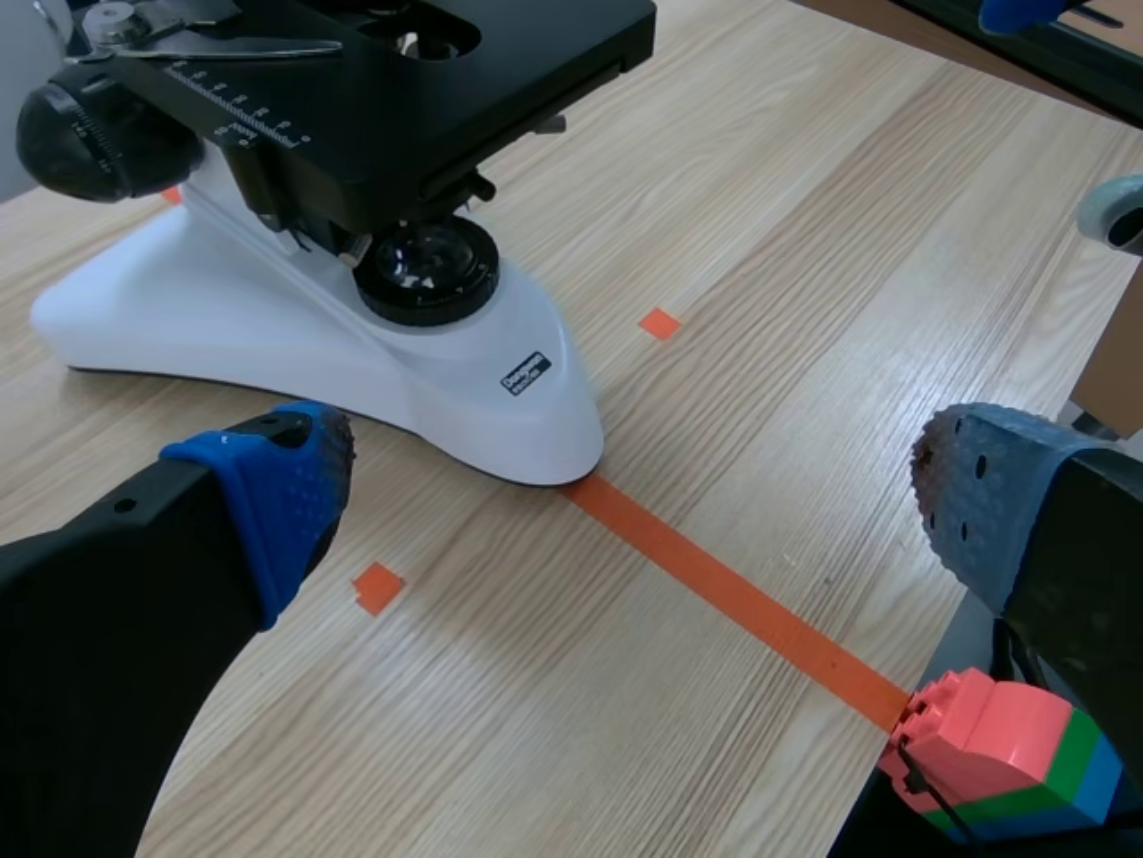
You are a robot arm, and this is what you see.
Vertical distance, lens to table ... 29.8cm
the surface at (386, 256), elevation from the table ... 9.0cm
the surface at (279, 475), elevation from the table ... 21.7cm
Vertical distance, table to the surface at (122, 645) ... 22.7cm
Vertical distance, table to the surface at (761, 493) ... 0.0cm
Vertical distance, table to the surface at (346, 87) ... 18.1cm
